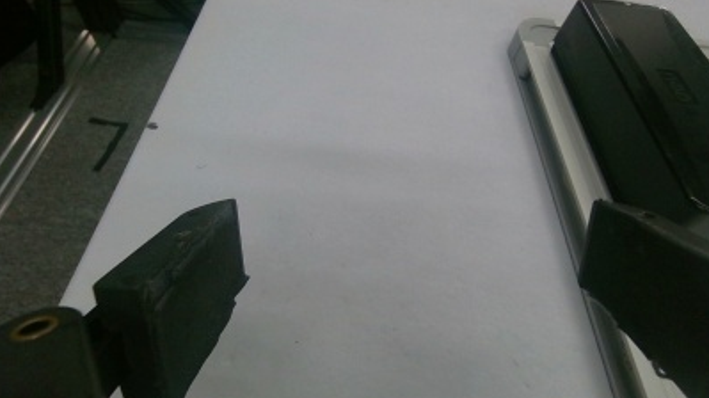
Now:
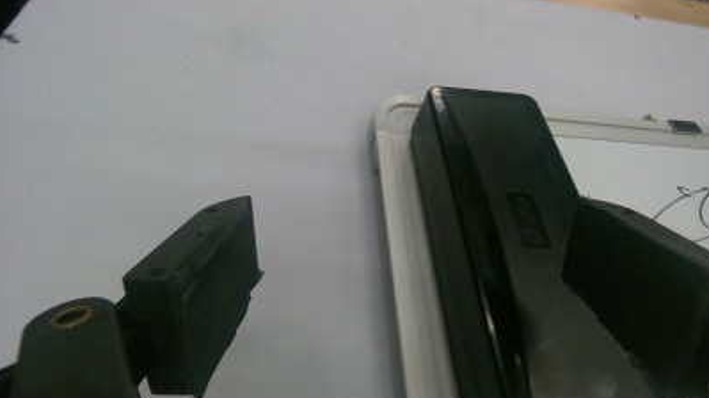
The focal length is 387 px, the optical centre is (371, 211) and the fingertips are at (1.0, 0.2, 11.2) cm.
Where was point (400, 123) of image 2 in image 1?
[540, 38]
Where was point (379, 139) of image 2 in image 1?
[526, 48]
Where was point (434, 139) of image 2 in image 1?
[589, 31]
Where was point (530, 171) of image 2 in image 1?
[672, 56]
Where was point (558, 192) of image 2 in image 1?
[700, 72]
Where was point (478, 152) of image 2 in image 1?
[628, 41]
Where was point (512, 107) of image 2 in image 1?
[652, 14]
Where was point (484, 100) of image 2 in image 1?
[627, 8]
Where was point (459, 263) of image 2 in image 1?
[622, 117]
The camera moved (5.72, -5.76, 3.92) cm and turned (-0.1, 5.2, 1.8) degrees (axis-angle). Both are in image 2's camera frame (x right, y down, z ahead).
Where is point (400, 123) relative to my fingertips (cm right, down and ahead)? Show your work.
Match in image 1: (540, 38)
Lens distortion: small
Corrected for the turn = (540, 38) rotated by (0.1, -5.2, -1.8) degrees = (495, 39)
Parallax in x = 495 - 400 = 95 px
Pixels from centre = 495 - 371 = 124 px
Depth = (focal length · move right - pixels from centre · move ahead) / parallax = (387 · 5.72 - 124 · 3.92) / 95 = (2213.64 - 486.08) / 95 = 1727.56 / 95 = 18.2 cm
Right of the camera = (x - centre x) · depth / focal length = (400 - 371) · 18.2 / 387 = 1.4 cm
Down from the camera = (y - centre y) · depth / focal length = (123 - 211) · 18.2 / 387 = -4.1 cm
Offset = (right, down, depth) - fingertips = (1.4, -4.1, 18.2) - (1.0, 0.2, 11.2) = (0.4, -4.3, 7.0) cm
Would closing now pinch that exact spot? no
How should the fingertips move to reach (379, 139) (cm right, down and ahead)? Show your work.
Match in image 1: (526, 48)
Lens distortion: small
Corrected for the turn = (526, 48) rotated by (0.1, -5.2, -1.8) degrees = (482, 48)
Parallax in x = 482 - 379 = 103 px
Pixels from centre = 482 - 371 = 111 px
Depth = (focal length · move right - pixels from centre · move ahead) / parallax = (387 · 5.72 - 111 · 3.92) / 103 = (2213.64 - 435.12) / 103 = 1778.52 / 103 = 17.3 cm
Right of the camera = (x - centre x) · depth / focal length = (379 - 371) · 17.3 / 387 = 0.4 cm
Down from the camera = (y - centre y) · depth / focal length = (139 - 211) · 17.3 / 387 = -3.2 cm
Offset = (right, down, depth) - fingertips = (0.4, -3.2, 17.3) - (1.0, 0.2, 11.2) = (-0.6, -3.4, 6.1) cm
Would closing now pinch that exact spot? no
